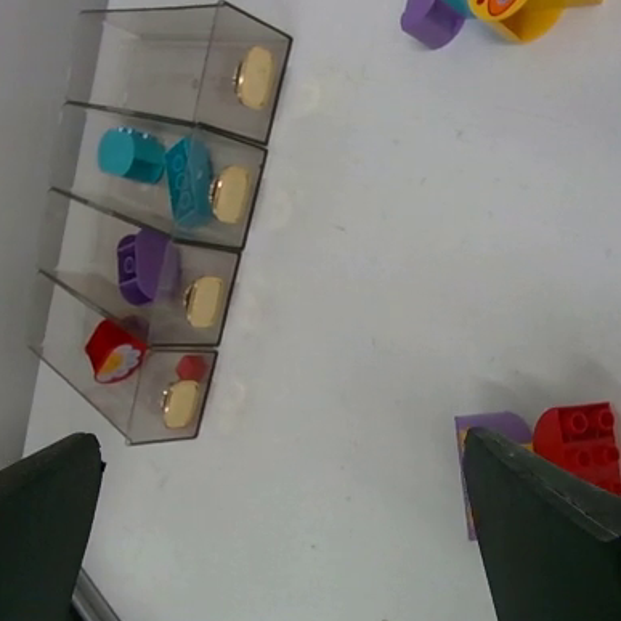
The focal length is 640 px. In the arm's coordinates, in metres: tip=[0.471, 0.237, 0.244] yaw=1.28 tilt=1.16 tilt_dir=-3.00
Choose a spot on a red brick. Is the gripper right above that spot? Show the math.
Red brick: at (578, 440)
Where the gripper would land: (578, 433)
Offset right in the picture: about -0.001 m
Offset up in the picture: about -0.002 m
Picture right, in the arm's axes = (cos(yaw), sin(yaw)) = (cos(1.28), sin(1.28)) = (0.287, 0.958)
Picture up, in the arm's axes = (-sin(yaw), cos(yaw)) = (-0.958, 0.287)
Move = offset right * picture right + offset up * picture up = -0.001 * (0.287, 0.958) + (-0.002) * (-0.958, 0.287) = (0.002, -0.002) m
New position = tip + move = (0.471, 0.237) + (0.002, -0.002) = (0.473, 0.235) m
Distance to move = sqrt(0.002^2 + (-0.002)^2) = 0.003 m
Lined up (within 0.02 m)? 0.003 < 0.02, so yes
